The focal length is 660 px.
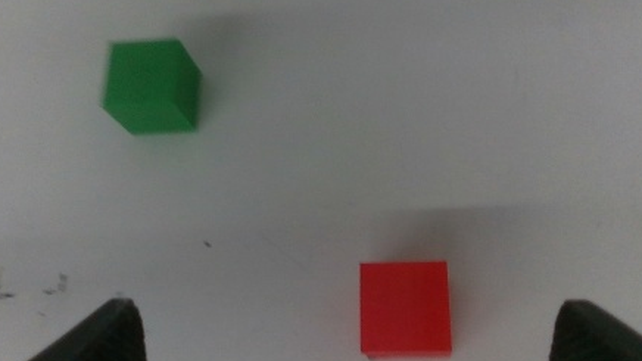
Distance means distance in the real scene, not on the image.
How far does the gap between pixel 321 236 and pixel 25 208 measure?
0.22 metres

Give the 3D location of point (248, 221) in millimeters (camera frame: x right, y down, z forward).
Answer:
(-50, 28, 453)

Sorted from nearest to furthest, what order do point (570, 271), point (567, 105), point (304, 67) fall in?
point (570, 271)
point (567, 105)
point (304, 67)

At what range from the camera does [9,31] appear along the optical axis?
20.86 inches

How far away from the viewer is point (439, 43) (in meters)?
0.48

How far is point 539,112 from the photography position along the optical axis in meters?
0.45

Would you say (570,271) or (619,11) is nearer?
(570,271)

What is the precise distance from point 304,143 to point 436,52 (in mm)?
115

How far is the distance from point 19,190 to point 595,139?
0.40 m

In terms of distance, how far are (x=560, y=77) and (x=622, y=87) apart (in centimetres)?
3.9

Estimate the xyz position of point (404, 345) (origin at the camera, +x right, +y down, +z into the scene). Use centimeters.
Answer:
(4.5, 8.9, 36.3)

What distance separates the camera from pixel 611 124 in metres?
0.44

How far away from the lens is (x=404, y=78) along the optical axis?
0.47 metres

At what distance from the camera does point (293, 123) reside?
1.549 feet

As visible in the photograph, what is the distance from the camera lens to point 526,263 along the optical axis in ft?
1.37

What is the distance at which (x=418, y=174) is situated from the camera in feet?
1.46

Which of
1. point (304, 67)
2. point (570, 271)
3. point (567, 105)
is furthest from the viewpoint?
point (304, 67)

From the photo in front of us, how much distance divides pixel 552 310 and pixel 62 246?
0.33 metres

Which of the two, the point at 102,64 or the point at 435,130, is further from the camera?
the point at 102,64

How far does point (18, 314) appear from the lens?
454 mm

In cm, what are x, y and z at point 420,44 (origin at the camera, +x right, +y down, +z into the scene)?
(7.1, -9.7, 47.9)

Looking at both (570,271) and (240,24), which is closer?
(570,271)

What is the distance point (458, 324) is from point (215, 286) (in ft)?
0.52
